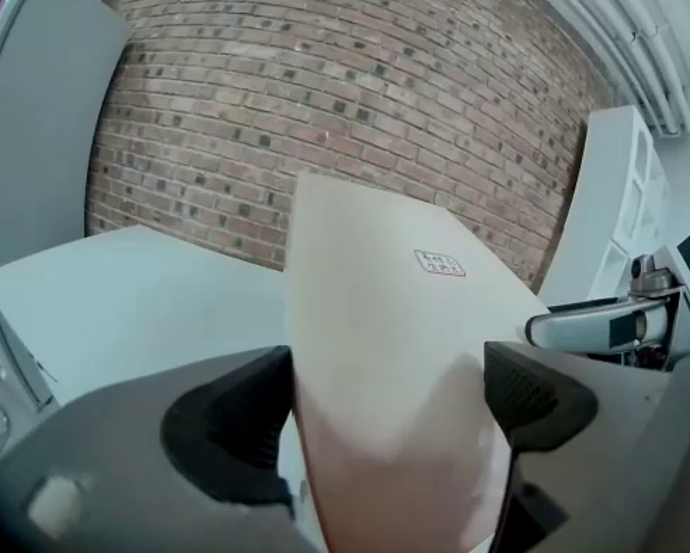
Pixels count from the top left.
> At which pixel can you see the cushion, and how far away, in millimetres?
Not found
